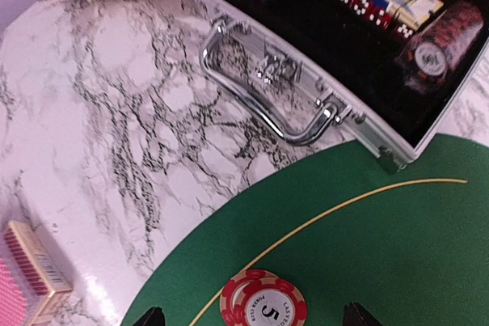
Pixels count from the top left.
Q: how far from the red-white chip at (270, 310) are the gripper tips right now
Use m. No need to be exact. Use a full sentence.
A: From the fingertips, the distance to the red-white chip at (270, 310) comes to 0.05 meters.
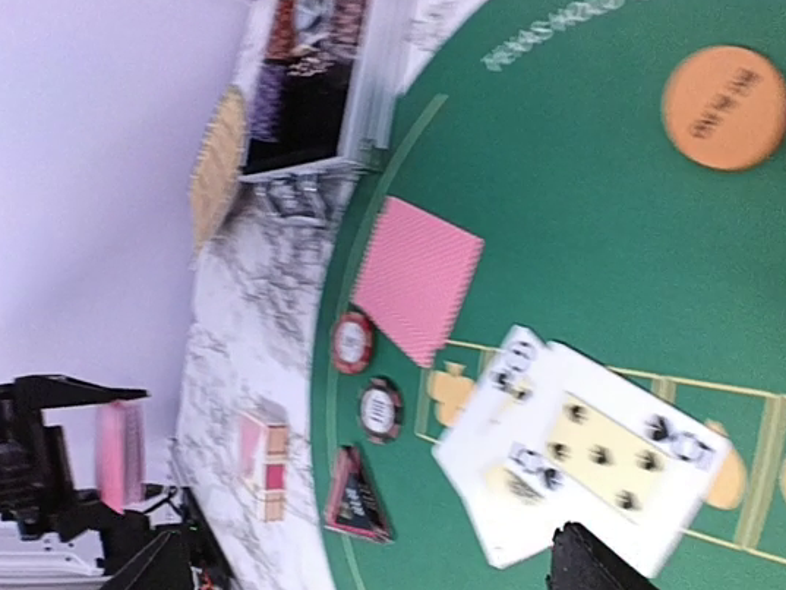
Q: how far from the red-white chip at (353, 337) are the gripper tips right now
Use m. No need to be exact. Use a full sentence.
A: From the fingertips, the distance to the red-white chip at (353, 337) comes to 0.24 meters.
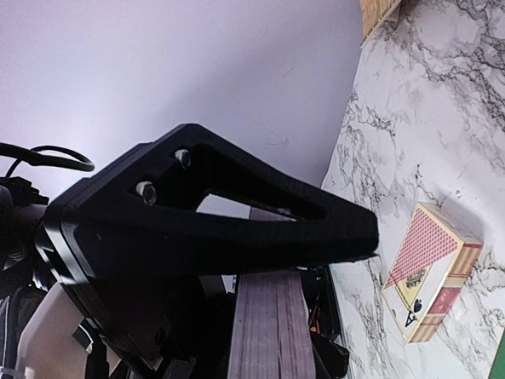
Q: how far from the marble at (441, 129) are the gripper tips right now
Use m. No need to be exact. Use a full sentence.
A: From the fingertips, the distance to the marble at (441, 129) comes to 0.22 meters.
